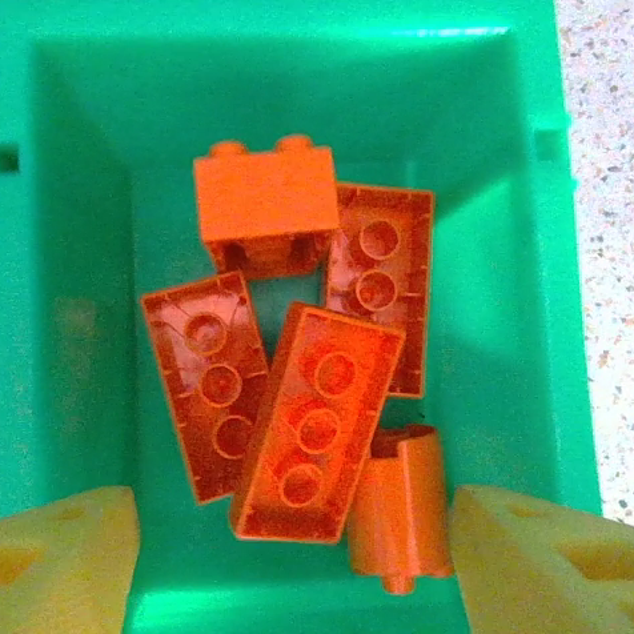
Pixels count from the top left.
TCP vertical move in camera frame for the green bin at (59, 261): up
the green bin at (59, 261) side relative to gripper (left/right): left
